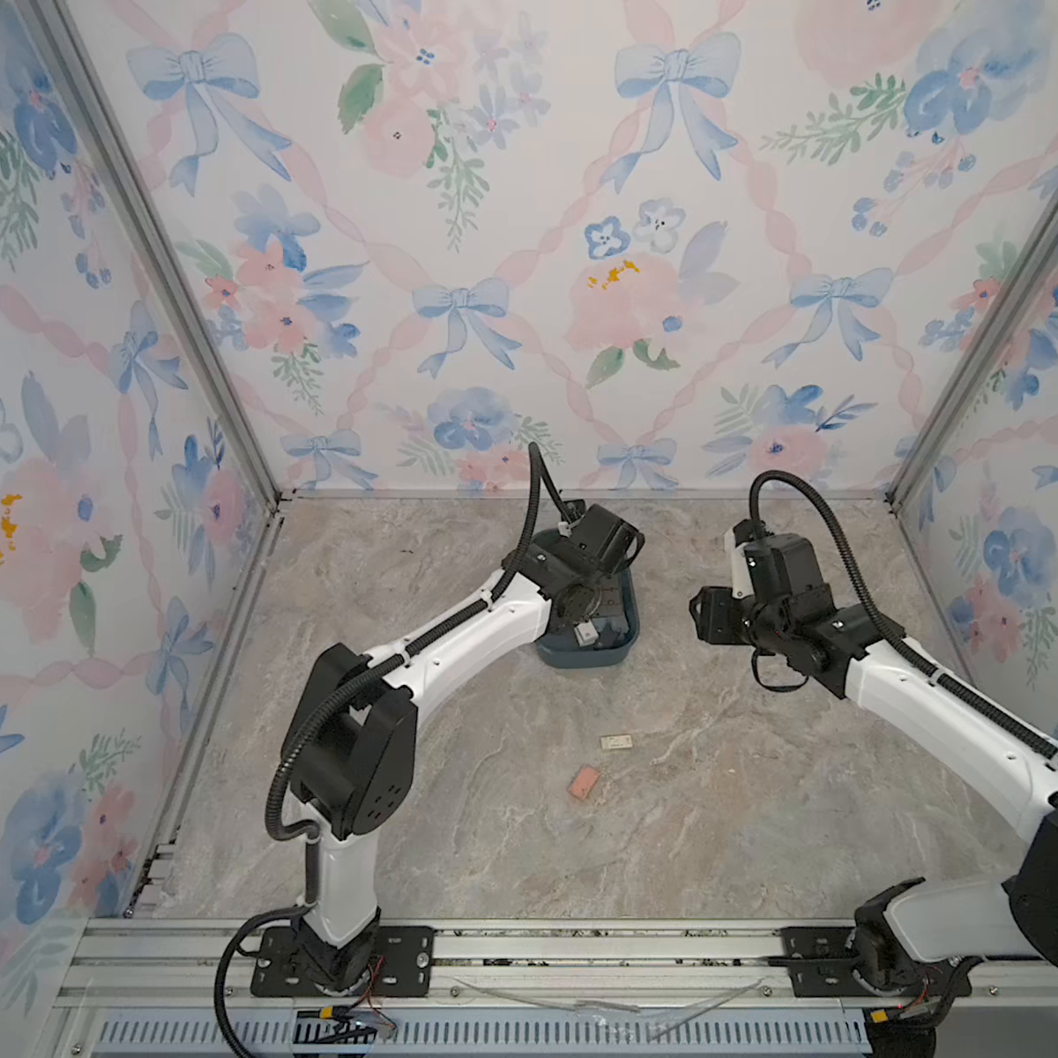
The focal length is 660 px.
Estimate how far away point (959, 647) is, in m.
1.081
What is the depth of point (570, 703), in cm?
96.3
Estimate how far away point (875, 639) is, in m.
0.581
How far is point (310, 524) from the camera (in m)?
1.187
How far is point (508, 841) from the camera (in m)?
0.841
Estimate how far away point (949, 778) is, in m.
0.897
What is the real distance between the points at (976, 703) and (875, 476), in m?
0.833
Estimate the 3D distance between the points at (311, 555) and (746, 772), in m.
0.778
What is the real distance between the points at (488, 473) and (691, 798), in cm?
66.8
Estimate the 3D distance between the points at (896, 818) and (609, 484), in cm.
70.6
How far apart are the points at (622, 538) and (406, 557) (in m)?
0.540
